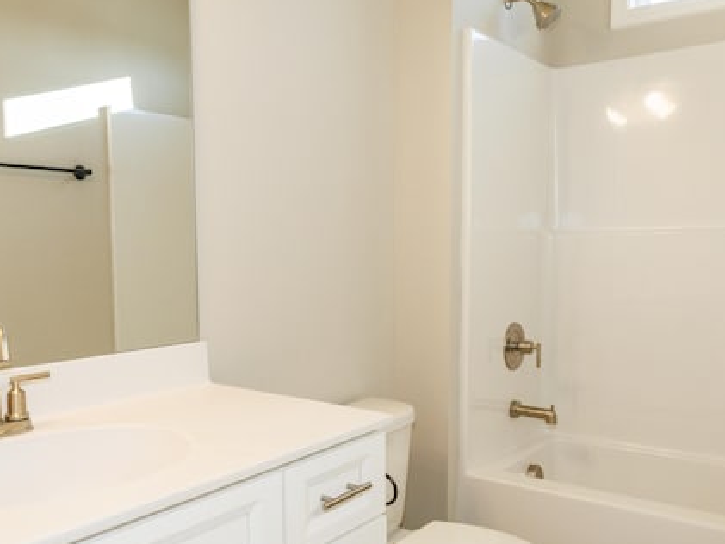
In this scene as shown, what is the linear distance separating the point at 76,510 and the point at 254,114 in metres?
1.21

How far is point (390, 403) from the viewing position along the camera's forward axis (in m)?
2.08

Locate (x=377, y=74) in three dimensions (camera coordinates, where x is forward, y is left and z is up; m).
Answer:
(2.24, -0.05, 0.65)

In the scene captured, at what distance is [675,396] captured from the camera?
2.54 meters

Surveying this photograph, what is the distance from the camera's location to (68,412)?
1.30m

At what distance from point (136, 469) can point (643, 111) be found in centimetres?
228

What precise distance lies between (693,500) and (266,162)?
1.95m

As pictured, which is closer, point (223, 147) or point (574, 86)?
point (223, 147)

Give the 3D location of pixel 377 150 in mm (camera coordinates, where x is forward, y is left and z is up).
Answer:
(2248, -48, 402)

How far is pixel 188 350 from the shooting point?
1.56 metres

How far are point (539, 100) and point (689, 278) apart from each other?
2.87 ft

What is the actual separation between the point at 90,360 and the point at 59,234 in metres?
0.27

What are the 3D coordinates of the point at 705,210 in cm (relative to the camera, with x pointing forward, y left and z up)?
(251, -124, 22)

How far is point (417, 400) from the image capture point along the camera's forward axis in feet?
7.44

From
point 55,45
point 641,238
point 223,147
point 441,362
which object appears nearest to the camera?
point 55,45

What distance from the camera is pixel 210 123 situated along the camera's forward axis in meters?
1.66

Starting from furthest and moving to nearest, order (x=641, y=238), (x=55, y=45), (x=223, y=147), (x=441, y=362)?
1. (x=641, y=238)
2. (x=441, y=362)
3. (x=223, y=147)
4. (x=55, y=45)

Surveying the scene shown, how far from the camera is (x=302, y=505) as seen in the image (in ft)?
3.52

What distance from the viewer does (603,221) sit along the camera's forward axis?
2.70m

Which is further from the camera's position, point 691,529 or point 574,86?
point 574,86

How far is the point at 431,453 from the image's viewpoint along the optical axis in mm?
2248

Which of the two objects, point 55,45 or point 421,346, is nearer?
point 55,45

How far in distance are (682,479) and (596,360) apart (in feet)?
1.70
